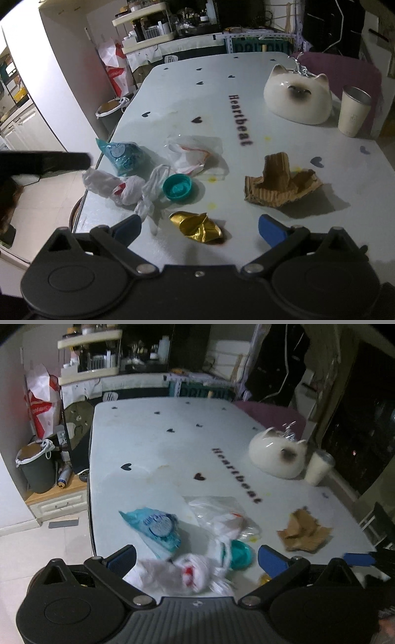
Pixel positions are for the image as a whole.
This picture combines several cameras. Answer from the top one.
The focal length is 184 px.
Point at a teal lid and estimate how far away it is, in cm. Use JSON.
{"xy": [177, 187], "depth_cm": 31.0}
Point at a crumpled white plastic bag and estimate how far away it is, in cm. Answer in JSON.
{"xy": [116, 185], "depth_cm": 29.1}
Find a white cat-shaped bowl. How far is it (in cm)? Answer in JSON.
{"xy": [297, 96], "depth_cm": 33.0}
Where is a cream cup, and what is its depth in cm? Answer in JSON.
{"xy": [353, 110], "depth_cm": 27.2}
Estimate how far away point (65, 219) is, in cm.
121.7
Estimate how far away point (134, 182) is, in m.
0.289
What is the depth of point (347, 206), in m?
0.229
